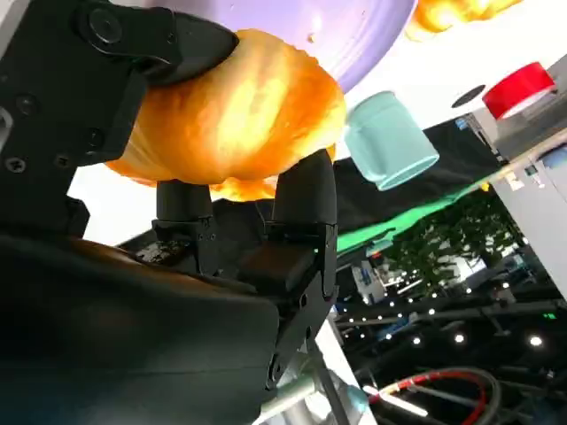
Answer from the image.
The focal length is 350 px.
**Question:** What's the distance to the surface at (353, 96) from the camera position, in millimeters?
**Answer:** Approximately 375 millimeters.

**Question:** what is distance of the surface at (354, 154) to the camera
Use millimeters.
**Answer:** The surface at (354, 154) sits about 405 millimeters away.

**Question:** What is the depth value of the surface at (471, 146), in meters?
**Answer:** About 0.974 meters.

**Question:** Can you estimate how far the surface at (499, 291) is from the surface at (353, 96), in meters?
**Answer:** 4.752 meters or so.

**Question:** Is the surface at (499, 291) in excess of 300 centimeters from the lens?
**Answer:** yep

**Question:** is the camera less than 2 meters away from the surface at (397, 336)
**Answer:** nope

